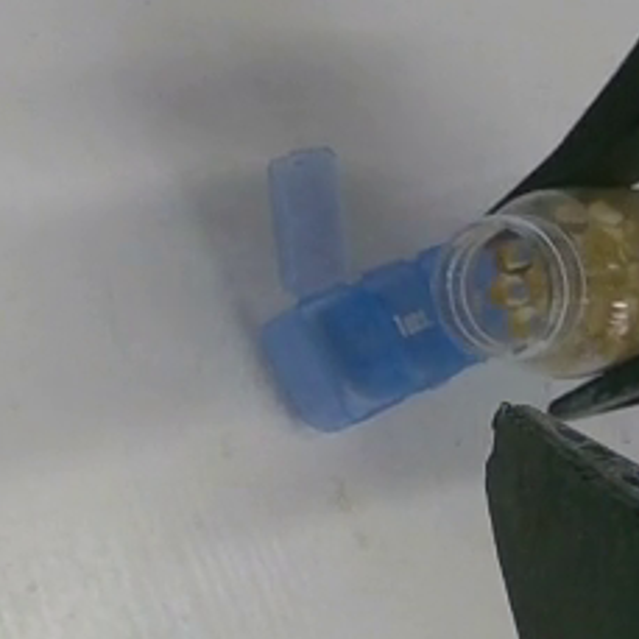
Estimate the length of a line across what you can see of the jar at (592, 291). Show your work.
Actual size ~ 4.7 cm
Edges: (592, 191), (592, 372)
Size in pixels = 372 - 191 = 181 px
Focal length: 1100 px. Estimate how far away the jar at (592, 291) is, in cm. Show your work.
Distance from the camera = focal length * actual size / size in pixels = 1100 * 4.7 / 181 = 28.6 cm
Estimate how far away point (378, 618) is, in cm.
31.3
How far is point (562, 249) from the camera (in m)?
0.271
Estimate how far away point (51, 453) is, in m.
0.277
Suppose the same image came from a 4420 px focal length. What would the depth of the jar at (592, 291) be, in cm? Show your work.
Distance from the camera = focal length * actual size / size in pixels = 4420 * 4.7 / 181 = 114.8 cm
